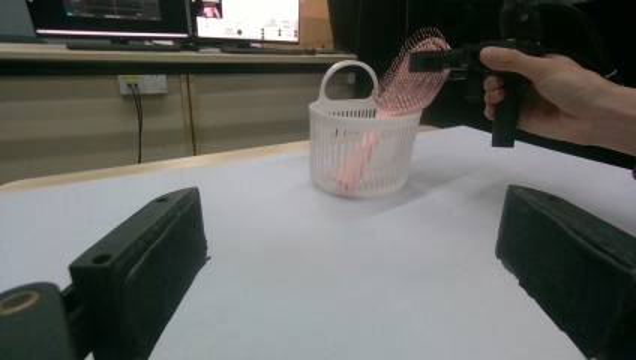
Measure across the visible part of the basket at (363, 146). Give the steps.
Physical size ≈ 12.0 cm
Edge pixels: (311, 120), (413, 143)
Size in the image = √((413 - 311)² + (143 - 120)²) = 105 px
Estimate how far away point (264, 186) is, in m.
0.382
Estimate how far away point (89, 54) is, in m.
1.104
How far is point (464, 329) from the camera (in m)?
0.210
